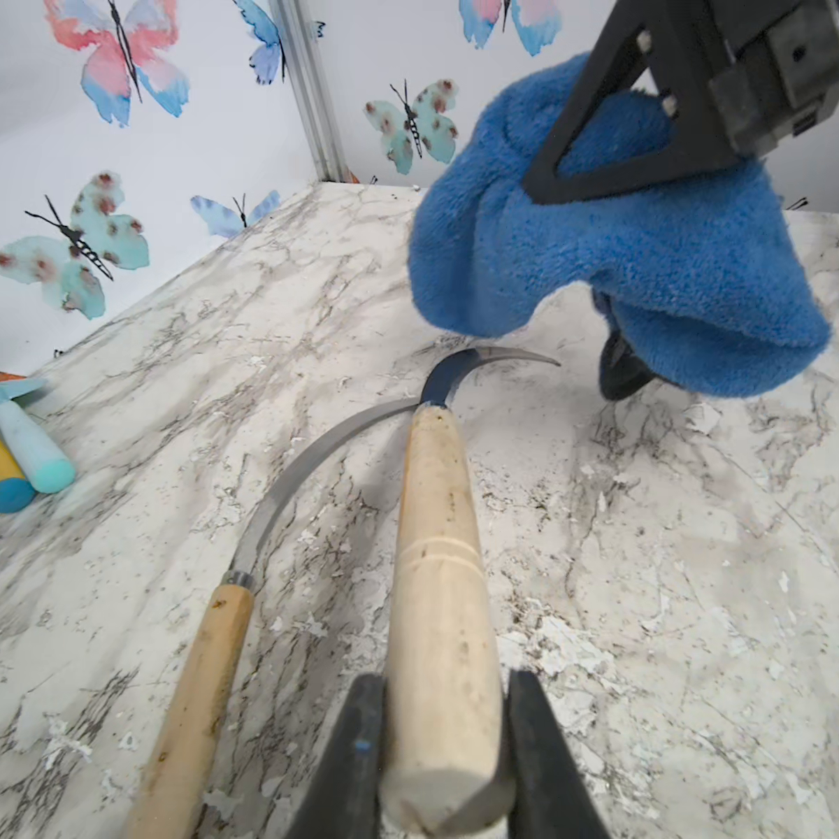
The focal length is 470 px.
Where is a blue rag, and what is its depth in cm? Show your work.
Location: (623, 268)
Endpoints: (457, 156), (800, 371)
Size in pixels = sqrt((800 - 457)**2 + (371 - 156)**2) = 405 px
Real size ~ 15.9 cm
Distance = focal length * real size / size in pixels = 470 * 15.9 / 405 = 18.5 cm
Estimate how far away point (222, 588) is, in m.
0.24
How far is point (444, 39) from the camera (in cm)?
55.6
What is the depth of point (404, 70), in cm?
59.9
